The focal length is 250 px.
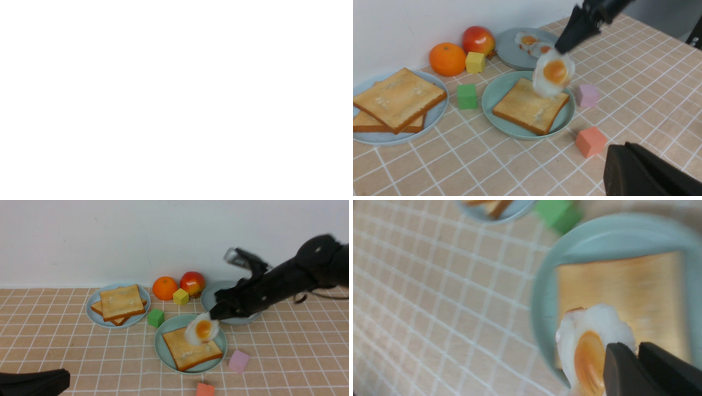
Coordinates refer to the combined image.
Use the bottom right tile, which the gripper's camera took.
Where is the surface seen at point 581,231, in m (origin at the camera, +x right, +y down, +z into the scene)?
(0.054, -0.079, 0.275)

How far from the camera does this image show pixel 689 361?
21.5 cm

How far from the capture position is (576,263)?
0.27 meters

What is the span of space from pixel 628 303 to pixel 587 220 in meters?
0.12

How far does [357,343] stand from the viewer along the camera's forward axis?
0.55m

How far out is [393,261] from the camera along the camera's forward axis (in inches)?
19.74

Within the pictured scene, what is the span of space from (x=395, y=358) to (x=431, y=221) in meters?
0.26

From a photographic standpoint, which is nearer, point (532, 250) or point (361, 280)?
point (532, 250)

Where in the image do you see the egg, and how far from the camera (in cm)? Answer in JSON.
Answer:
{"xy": [590, 352], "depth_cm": 14.6}

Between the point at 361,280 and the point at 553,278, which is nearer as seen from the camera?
the point at 553,278

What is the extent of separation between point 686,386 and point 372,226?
26.08 inches

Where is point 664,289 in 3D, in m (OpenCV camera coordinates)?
(0.115, -0.011, 0.216)

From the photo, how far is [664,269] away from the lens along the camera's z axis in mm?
219

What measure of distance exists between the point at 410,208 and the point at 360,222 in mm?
208

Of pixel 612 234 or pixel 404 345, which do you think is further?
pixel 404 345

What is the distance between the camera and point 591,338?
0.481 feet

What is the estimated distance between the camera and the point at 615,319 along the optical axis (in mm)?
140

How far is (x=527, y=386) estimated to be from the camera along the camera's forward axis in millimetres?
307
